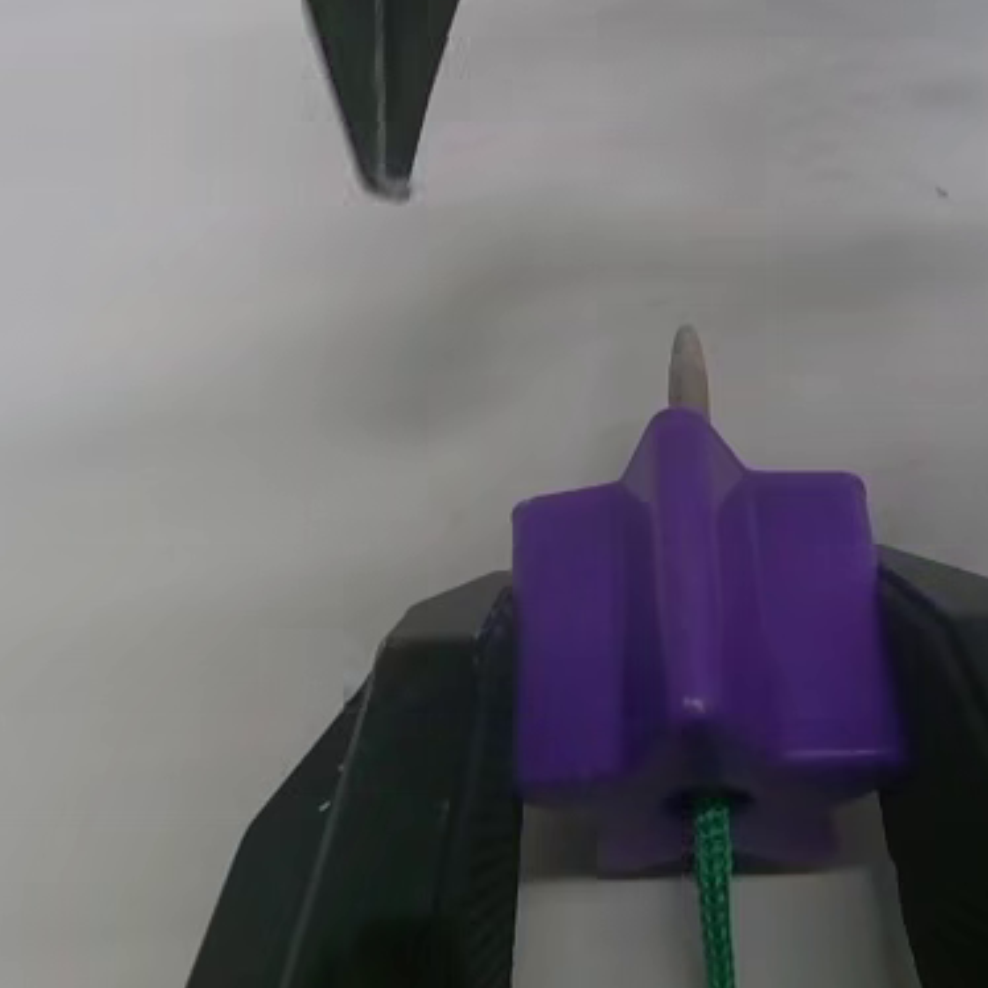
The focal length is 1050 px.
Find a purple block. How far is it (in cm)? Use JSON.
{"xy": [693, 593], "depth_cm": 7.8}
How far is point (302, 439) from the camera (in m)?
0.136
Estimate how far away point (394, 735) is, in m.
0.069
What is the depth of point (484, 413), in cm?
13.6
